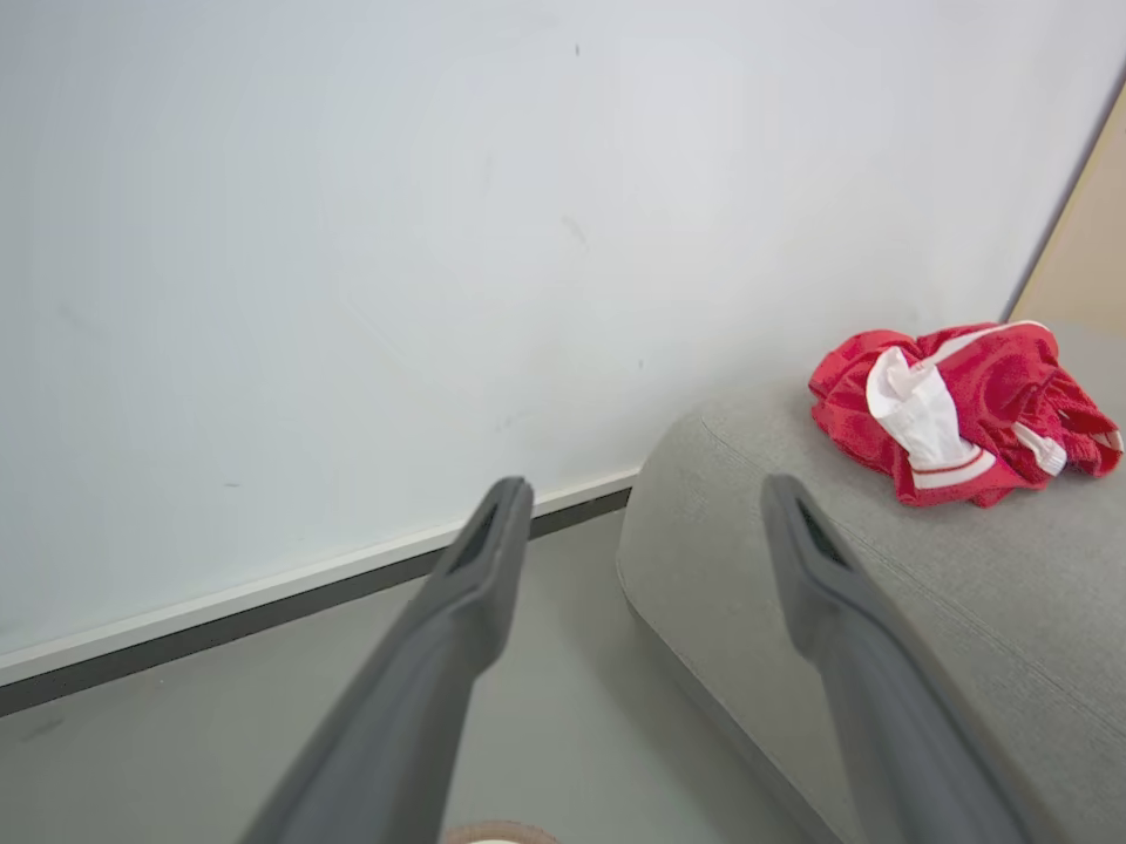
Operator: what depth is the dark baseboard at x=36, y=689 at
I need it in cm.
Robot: 51.6 cm
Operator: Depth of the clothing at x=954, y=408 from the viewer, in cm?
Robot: 42.4 cm
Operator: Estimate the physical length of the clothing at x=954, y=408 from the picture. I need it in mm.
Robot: 223 mm
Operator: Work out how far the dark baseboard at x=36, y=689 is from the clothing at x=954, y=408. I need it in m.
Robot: 0.858 m
